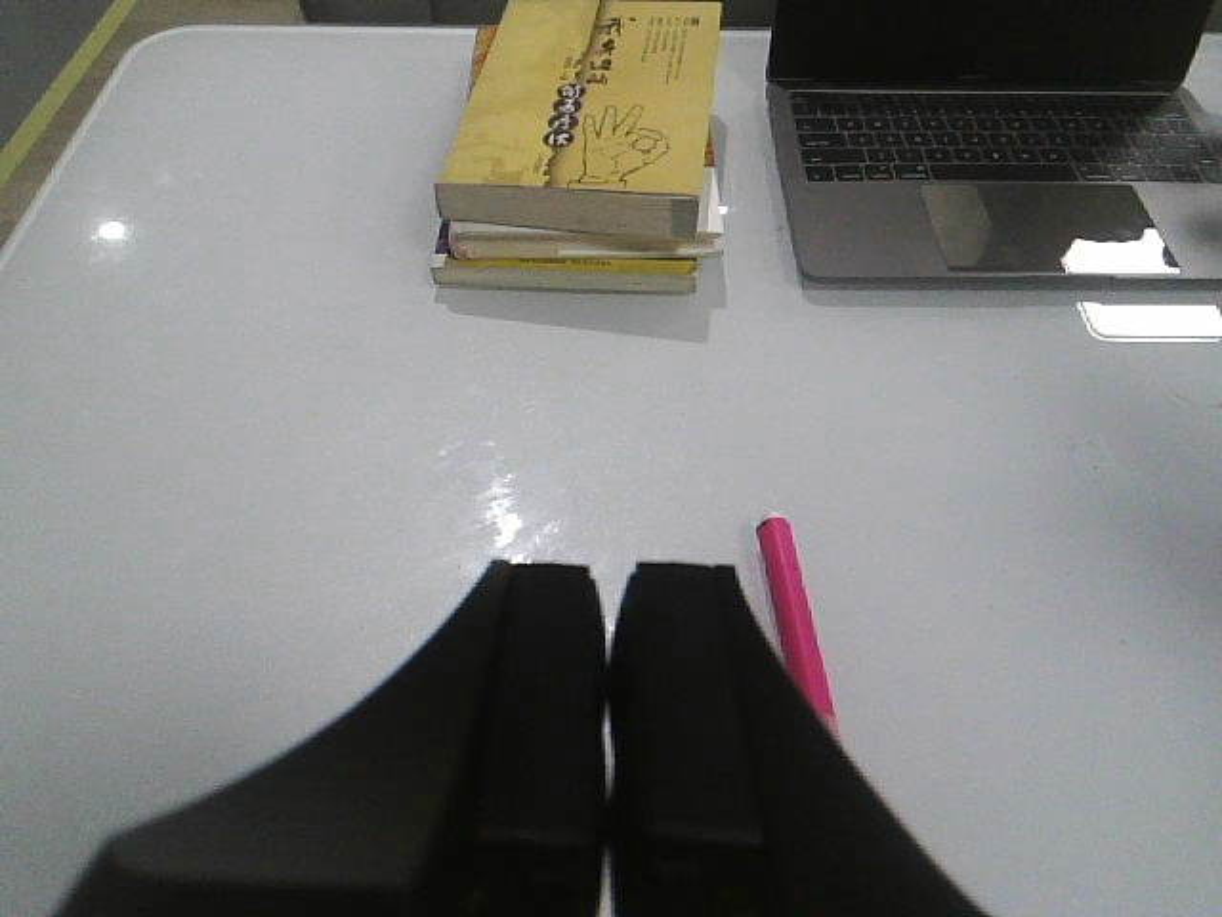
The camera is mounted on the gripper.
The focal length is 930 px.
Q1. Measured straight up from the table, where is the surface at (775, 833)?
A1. 298 millimeters

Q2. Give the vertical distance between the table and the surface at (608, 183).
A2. 67 millimeters

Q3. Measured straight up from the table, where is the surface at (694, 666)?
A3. 284 millimeters

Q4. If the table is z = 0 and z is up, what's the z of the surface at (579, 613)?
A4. 279 millimeters

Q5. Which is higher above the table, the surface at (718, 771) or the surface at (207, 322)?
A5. the surface at (718, 771)

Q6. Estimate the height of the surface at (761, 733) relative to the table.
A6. 290 millimeters

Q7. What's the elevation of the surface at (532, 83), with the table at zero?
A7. 64 millimeters

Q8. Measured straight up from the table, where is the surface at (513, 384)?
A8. 0 millimeters

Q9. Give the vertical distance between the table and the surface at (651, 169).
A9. 68 millimeters

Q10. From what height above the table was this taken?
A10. 372 millimeters

